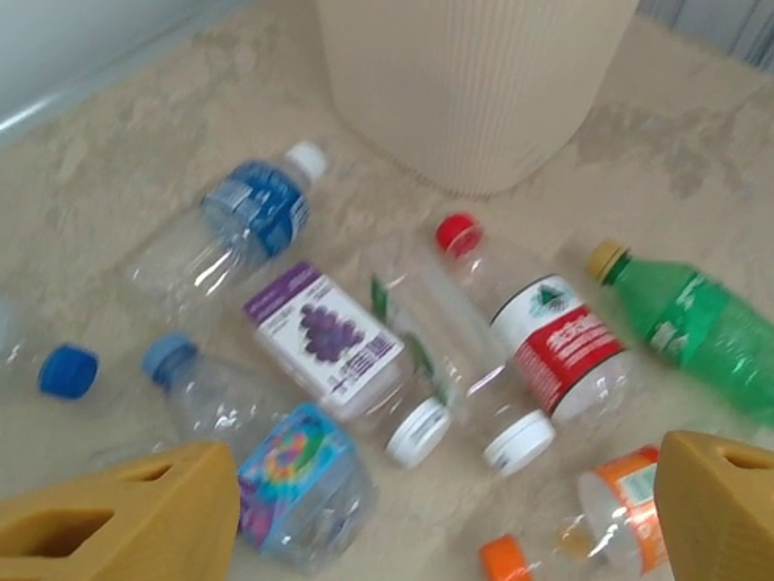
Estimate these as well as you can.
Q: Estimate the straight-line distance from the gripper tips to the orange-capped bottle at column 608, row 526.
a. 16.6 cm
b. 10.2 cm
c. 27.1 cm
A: c
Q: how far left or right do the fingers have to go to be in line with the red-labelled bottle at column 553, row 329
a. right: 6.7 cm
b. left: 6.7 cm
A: a
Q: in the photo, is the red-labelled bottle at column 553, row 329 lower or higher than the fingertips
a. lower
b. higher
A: b
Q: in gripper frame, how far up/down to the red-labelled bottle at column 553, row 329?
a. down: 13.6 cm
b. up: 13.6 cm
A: a
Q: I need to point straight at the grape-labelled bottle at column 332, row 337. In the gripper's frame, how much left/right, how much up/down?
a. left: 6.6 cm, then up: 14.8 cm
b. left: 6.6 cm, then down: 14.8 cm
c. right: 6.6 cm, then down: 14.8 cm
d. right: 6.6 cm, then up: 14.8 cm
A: b
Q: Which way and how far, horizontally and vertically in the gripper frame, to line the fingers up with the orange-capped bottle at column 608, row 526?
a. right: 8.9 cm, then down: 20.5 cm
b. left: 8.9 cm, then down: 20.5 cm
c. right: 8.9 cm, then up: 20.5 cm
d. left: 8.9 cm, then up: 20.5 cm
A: a
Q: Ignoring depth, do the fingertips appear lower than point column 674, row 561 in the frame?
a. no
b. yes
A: a
